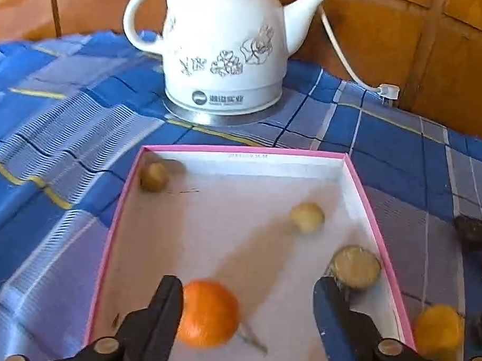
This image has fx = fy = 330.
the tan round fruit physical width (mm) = 30
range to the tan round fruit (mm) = 256
